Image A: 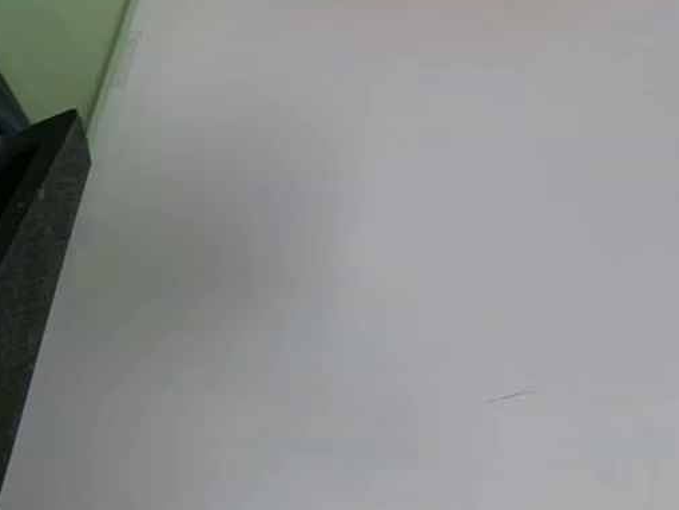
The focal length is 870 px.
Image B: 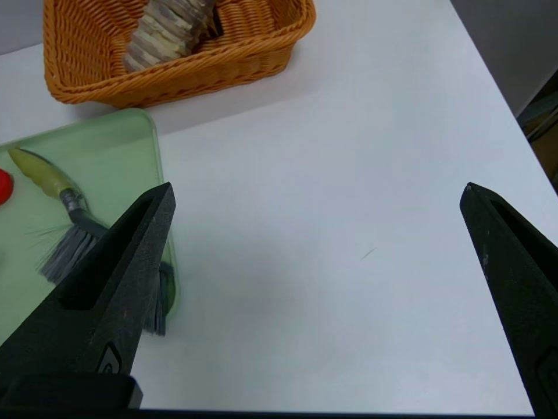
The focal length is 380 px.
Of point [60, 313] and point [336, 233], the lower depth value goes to point [60, 313].
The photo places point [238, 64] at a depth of 429 mm.
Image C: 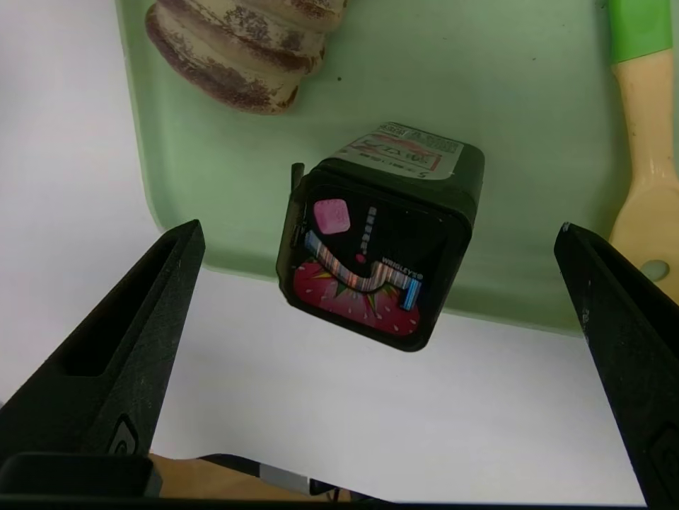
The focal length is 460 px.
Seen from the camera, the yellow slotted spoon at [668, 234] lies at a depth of 150 mm.
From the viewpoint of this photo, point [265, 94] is 160 mm away.
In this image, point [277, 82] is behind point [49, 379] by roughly 85 mm.
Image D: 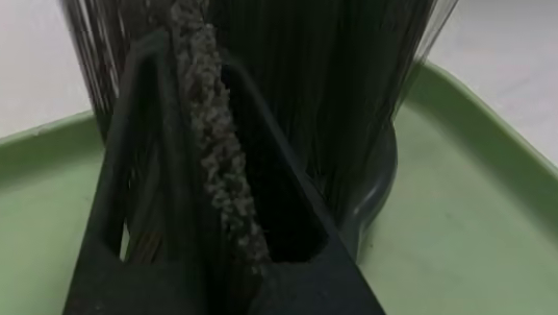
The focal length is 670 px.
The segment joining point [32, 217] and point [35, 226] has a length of 3 mm.
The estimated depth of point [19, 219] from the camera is 167 mm.
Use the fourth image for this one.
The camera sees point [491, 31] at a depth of 247 mm.
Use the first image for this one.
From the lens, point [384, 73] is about 402 mm away.
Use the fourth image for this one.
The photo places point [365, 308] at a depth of 61 mm.
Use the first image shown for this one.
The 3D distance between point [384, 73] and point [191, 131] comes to 94 mm.
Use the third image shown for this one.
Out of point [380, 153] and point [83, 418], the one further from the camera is point [380, 153].
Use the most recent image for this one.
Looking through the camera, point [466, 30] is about 246 mm away.
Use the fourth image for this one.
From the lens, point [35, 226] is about 166 mm away.
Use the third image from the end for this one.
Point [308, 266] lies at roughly 389 mm from the camera.
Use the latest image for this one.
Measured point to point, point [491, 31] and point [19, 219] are 170 mm apart.
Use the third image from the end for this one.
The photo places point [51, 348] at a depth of 65 mm.
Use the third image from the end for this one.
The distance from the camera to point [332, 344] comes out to 361 mm.
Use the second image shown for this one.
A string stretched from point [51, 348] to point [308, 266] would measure 334 mm.
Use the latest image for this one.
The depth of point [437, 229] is 186 mm.
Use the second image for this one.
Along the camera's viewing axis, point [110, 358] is 75 mm out.
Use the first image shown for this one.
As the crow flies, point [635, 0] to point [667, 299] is 156 mm.
